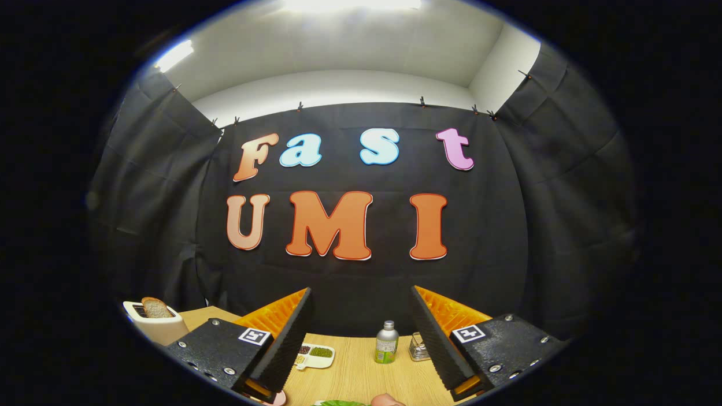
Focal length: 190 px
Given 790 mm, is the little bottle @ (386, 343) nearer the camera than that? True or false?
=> true
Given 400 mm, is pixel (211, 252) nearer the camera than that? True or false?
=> false
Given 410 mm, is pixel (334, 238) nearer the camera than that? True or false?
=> false
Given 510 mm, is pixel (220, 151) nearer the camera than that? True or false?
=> false
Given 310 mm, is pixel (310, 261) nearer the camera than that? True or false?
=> false
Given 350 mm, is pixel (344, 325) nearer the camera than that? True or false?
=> false
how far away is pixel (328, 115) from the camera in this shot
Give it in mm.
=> That's 1141 mm.
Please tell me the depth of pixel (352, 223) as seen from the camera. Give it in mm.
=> The camera is 798 mm from pixel (352, 223).
